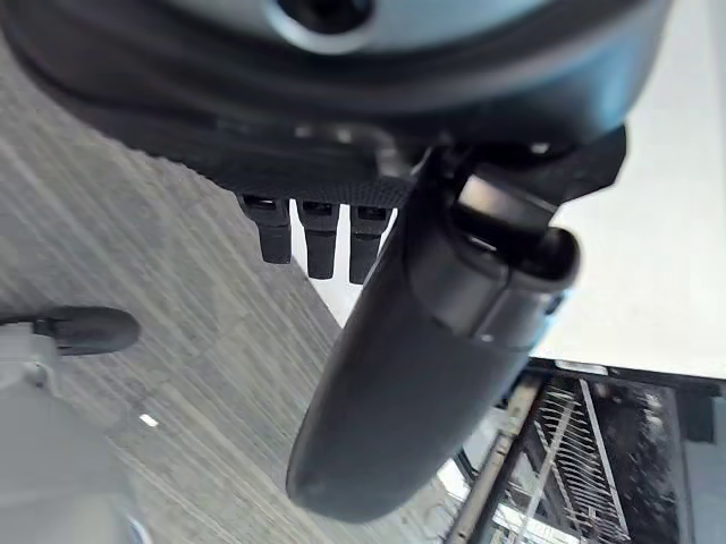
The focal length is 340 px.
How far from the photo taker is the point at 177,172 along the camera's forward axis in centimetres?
62.9

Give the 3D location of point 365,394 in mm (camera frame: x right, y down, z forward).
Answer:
(-3, 23, 70)

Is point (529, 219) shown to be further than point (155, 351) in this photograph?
No

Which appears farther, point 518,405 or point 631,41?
point 518,405

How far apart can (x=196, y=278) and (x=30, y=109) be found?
0.34 meters

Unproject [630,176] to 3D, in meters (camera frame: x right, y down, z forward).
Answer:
(0.215, -0.092, 0.292)

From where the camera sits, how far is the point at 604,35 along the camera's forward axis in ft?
0.12

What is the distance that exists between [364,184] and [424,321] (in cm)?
2.9

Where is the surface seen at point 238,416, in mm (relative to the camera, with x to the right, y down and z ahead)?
(-284, 268, 696)

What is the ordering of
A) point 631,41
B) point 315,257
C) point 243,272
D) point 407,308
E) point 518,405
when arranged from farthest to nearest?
point 243,272, point 518,405, point 315,257, point 407,308, point 631,41

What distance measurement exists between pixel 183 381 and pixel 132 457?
0.14 m

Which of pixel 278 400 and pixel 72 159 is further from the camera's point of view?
pixel 278 400

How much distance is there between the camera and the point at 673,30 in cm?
21.8

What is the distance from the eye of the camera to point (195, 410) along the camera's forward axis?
25.28 inches

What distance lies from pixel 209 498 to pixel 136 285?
0.42 metres

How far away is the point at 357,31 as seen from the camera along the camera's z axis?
0.04 metres

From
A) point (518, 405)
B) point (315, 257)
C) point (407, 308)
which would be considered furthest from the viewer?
point (518, 405)

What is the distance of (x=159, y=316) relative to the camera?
60.7cm

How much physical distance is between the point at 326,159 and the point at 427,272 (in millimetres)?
25

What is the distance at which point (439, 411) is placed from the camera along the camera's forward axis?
6.9cm

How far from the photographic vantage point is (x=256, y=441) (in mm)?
719

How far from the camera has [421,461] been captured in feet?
0.26

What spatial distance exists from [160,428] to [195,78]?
0.72 metres
